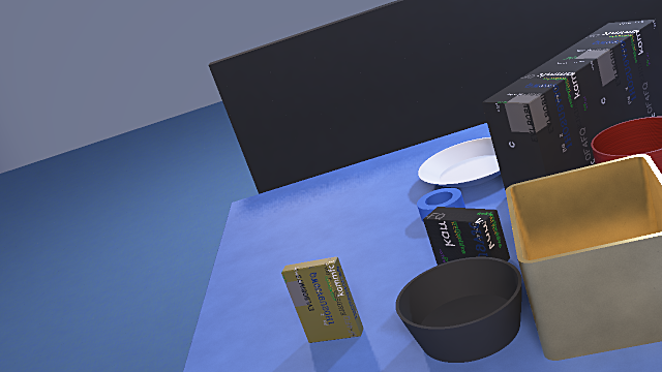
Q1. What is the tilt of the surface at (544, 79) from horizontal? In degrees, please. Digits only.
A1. 0

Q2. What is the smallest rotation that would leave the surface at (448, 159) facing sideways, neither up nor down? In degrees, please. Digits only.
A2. 57

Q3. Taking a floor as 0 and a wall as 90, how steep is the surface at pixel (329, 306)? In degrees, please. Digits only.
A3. 90

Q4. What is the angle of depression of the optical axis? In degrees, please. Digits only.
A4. 20

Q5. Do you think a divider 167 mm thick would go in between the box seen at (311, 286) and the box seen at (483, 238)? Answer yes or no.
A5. no

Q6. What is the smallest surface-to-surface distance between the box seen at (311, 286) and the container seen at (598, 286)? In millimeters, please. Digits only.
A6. 153

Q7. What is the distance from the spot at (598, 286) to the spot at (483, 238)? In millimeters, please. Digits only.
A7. 170

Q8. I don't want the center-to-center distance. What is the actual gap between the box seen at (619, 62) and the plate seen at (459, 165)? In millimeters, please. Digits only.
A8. 22

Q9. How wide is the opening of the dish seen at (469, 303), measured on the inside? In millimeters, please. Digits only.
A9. 101

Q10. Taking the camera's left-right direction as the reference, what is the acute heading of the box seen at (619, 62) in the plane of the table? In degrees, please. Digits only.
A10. 39

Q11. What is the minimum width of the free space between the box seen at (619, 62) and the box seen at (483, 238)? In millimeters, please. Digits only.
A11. 111

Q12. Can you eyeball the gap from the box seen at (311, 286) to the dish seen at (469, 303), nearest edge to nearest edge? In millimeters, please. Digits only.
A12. 49

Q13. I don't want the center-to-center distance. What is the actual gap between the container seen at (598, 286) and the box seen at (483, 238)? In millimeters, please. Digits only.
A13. 29

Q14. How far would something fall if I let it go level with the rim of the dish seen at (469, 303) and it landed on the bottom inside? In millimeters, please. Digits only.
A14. 32

